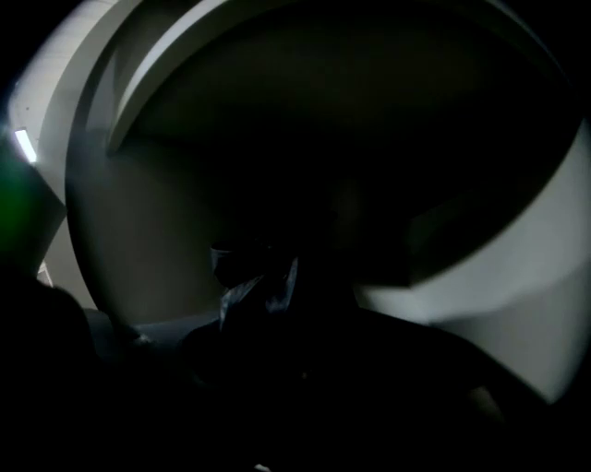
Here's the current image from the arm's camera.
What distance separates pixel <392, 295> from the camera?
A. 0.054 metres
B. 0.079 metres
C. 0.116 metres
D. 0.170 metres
D.
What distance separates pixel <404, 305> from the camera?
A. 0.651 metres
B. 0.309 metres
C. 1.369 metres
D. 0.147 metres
D.
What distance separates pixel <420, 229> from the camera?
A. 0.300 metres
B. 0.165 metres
B.
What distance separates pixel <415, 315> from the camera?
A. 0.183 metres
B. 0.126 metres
B.
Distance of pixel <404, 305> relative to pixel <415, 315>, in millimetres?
22 millimetres
